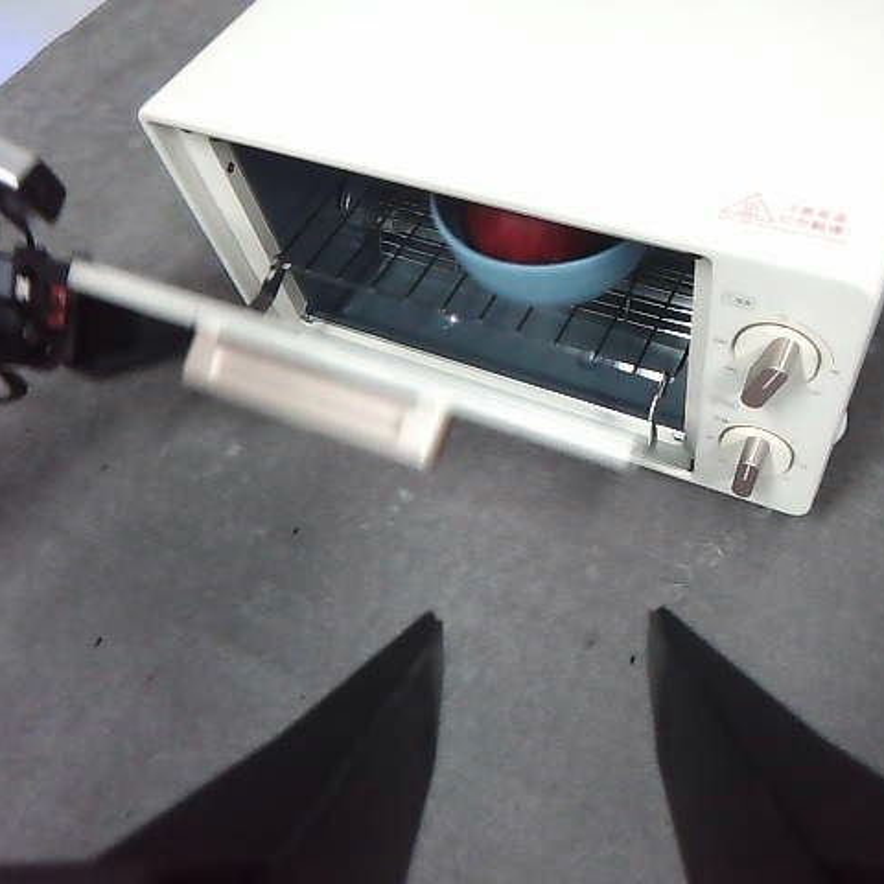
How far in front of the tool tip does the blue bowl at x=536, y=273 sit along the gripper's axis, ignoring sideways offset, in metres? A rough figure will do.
Approx. 0.31 m.
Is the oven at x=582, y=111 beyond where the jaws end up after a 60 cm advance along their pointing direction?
No.
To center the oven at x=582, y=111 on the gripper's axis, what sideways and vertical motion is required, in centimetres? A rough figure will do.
2 cm to the right and 7 cm up.
